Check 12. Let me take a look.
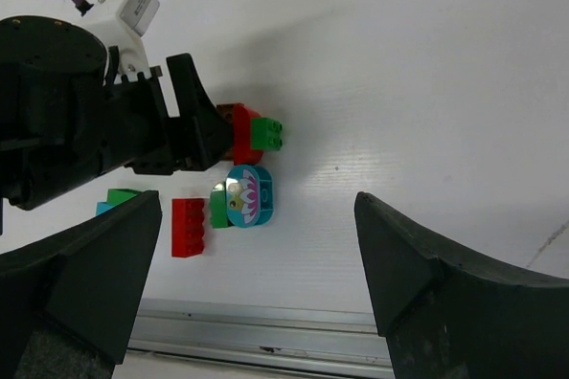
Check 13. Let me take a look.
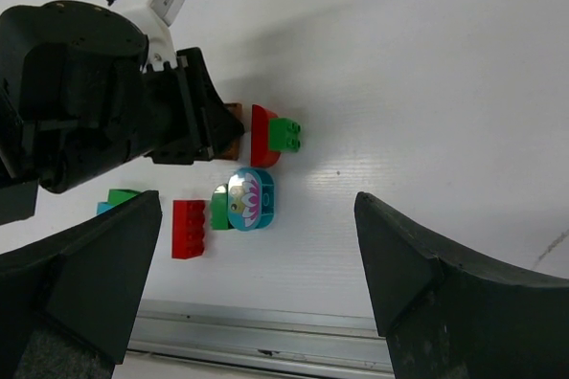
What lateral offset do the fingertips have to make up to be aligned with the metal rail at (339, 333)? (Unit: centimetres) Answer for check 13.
7.3 to the right
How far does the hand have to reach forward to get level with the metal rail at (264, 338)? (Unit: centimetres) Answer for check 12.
2.4
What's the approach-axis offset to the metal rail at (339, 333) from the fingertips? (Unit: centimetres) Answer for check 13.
1.9
